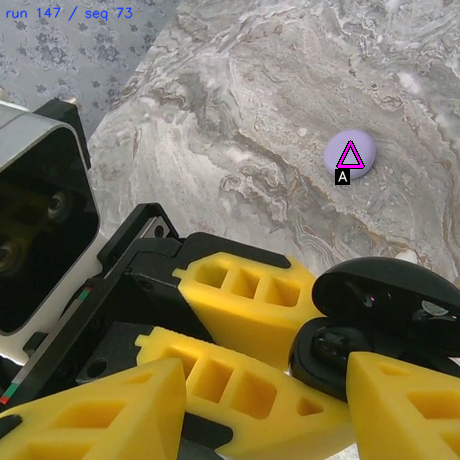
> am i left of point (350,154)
Yes
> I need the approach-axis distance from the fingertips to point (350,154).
Roughly 274mm
